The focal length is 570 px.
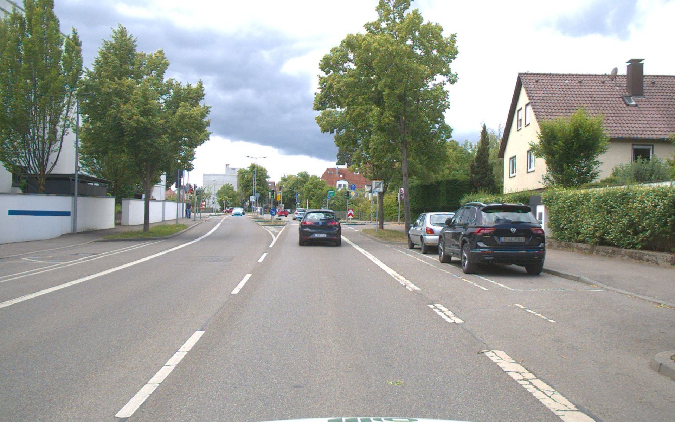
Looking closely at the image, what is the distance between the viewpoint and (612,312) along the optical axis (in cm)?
861

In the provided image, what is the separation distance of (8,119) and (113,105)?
180 inches

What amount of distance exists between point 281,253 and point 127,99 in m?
12.8

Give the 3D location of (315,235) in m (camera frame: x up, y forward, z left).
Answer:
(-1.01, 22.04, 1.05)

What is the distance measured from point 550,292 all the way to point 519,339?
4.17 m

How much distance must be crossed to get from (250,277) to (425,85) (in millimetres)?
13849

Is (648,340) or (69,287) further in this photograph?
(69,287)

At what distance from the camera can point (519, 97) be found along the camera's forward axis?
37657 millimetres

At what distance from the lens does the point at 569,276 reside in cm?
1285

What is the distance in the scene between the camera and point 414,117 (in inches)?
964

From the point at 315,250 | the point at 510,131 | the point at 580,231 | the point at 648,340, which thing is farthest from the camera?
the point at 510,131

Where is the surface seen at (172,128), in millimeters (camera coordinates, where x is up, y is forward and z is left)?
(3505, 26432, 7932)

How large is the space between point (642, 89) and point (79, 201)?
32.1 m

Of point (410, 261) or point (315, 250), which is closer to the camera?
point (410, 261)

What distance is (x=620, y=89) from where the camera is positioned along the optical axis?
34.9 metres

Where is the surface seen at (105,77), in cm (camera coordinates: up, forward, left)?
(591, 2716, 1138)

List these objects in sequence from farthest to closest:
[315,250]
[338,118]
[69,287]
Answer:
1. [338,118]
2. [315,250]
3. [69,287]

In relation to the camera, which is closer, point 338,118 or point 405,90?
point 405,90

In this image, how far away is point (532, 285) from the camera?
11.5m

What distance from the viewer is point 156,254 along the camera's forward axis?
19.1 meters

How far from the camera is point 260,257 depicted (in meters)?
17.7

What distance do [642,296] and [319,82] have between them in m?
17.4

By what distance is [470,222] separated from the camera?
13.9 meters
